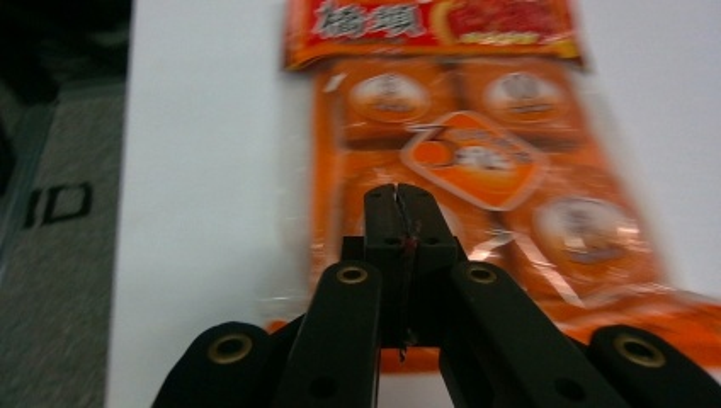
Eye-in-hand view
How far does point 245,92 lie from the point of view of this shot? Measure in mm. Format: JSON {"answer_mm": 210}
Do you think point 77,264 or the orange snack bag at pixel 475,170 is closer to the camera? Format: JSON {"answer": "orange snack bag at pixel 475,170"}
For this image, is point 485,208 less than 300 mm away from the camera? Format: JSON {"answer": true}
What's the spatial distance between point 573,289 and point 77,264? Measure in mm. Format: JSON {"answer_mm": 1116}
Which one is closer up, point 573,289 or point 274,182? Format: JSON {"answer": "point 573,289"}
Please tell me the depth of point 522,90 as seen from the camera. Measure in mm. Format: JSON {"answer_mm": 187}
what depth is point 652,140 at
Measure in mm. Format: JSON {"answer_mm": 199}
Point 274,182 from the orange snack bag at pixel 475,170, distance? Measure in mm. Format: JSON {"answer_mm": 91}
